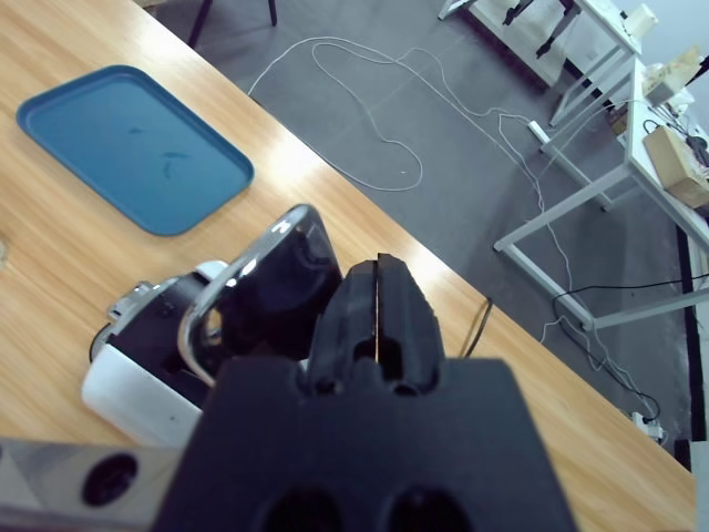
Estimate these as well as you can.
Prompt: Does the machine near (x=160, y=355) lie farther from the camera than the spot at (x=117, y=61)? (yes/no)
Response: No

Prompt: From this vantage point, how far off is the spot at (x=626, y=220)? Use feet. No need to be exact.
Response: 9

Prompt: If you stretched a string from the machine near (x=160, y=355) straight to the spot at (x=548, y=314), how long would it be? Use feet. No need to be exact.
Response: 7

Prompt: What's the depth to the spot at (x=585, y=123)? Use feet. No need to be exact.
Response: 9

